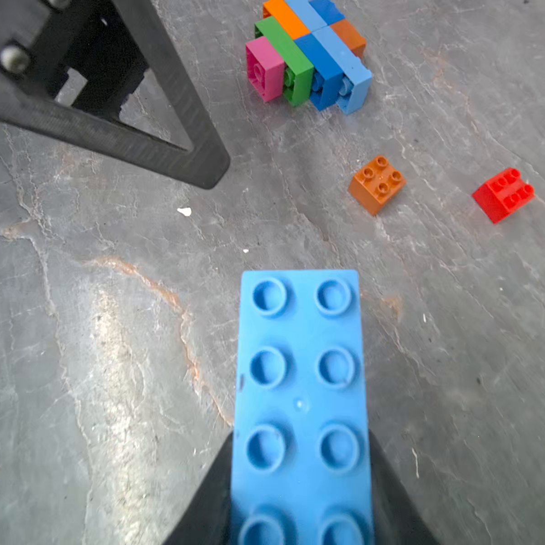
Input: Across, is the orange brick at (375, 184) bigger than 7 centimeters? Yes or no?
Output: No
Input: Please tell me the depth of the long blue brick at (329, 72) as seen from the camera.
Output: ~25.4 centimeters
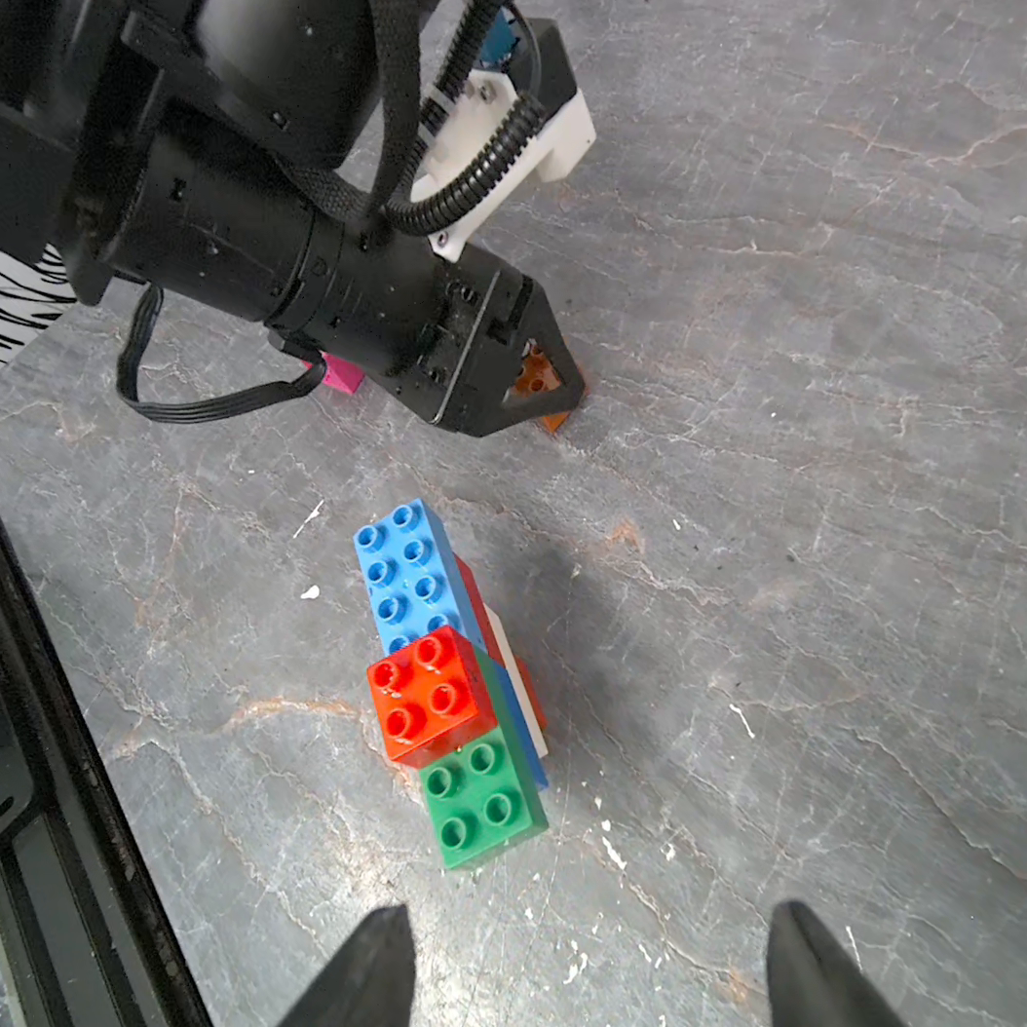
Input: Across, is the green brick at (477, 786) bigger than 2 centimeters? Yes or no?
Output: Yes
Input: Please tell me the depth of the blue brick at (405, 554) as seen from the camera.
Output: ~25.0 centimeters
